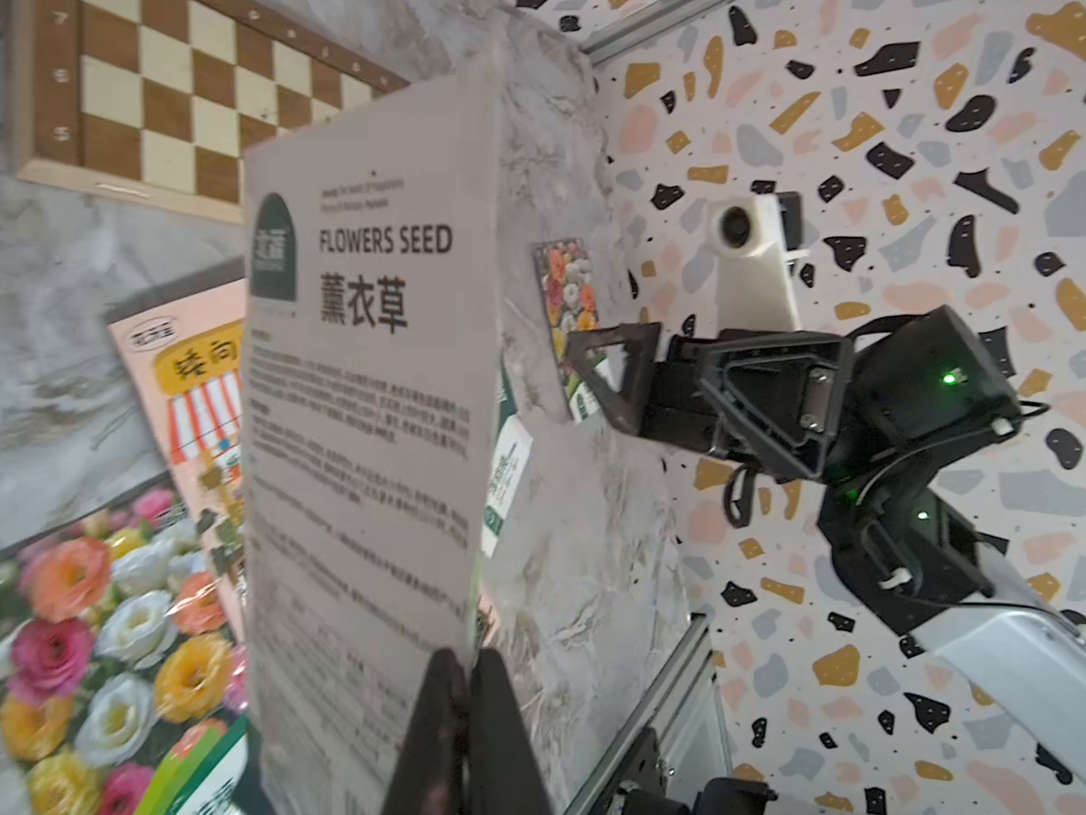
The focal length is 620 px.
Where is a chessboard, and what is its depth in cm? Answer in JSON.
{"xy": [159, 70], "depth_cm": 30.8}
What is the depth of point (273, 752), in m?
0.141
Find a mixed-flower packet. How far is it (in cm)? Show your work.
Location: (104, 658)
Endpoints: (68, 525), (178, 790)
Size in the image = √((178 - 68)² + (790 - 525)²) = 287 px
Actual size ≈ 13.1 cm
Distance = focal length × actual size / size in the image = 620 × 13.1 / 287 = 28.3 cm
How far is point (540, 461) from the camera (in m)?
0.584
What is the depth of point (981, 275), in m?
0.654
